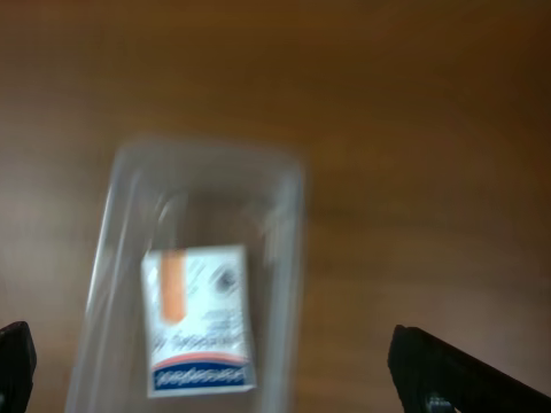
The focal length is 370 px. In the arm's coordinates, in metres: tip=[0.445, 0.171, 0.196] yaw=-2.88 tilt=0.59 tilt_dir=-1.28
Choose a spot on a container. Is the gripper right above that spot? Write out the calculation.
Container: pixel (200, 195)
Going straight down, the gripper lands at: (226, 294)
Error right in the image ≈ -0.024 m
Error up in the image ≈ 0.080 m
Image right, in the arm's axes = (cos(yaw), sin(yaw)) = (cos(-2.88), sin(-2.88)) = (-0.966, -0.259)
Image up, in the arm's axes = (-sin(yaw), cos(yaw)) = (0.259, -0.966)
Move = error right × image right + error up × image up = -0.024 × (-0.966, -0.259) + 0.080 × (0.259, -0.966) = (0.044, -0.071) m
New position = tip + move = (0.445, 0.171) + (0.044, -0.071) = (0.489, 0.100) m
Distance to move = √(0.044² + (-0.071)²) = 0.084 m
Lined up (within 0.02 m)? 0.084 ≥ 0.02, so no
